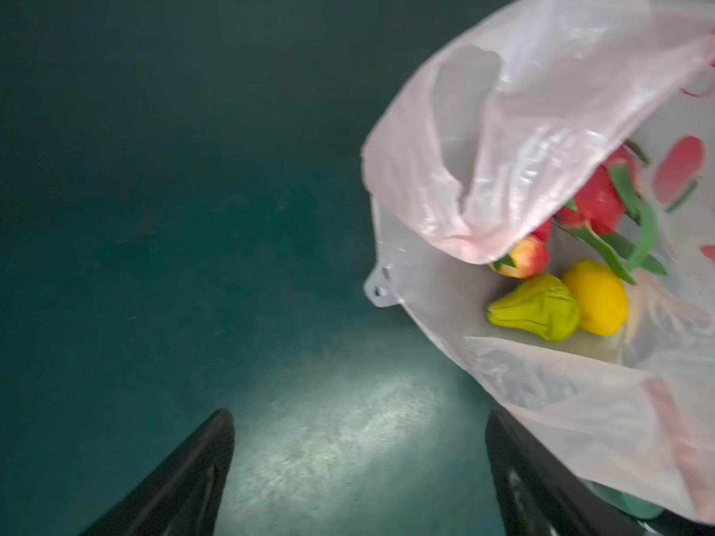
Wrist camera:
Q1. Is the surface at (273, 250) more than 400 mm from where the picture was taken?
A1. No

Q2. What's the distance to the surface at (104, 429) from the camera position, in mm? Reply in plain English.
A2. The surface at (104, 429) has a depth from the camera of 219 mm.

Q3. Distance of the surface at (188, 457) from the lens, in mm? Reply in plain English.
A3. The camera sees the surface at (188, 457) at a depth of 75 mm.

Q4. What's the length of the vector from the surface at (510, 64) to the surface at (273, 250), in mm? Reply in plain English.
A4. The distance separating the surface at (510, 64) and the surface at (273, 250) is roughly 211 mm.

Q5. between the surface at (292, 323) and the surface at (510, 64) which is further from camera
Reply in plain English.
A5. Out of the surface at (292, 323) and the surface at (510, 64), the one further from the camera is the surface at (292, 323).

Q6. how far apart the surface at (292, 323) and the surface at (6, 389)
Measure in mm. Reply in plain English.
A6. Taking depth into account, the surface at (292, 323) and the surface at (6, 389) are 190 mm apart.

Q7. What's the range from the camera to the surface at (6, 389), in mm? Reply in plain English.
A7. The estimated depth of the surface at (6, 389) from the camera is 203 mm.

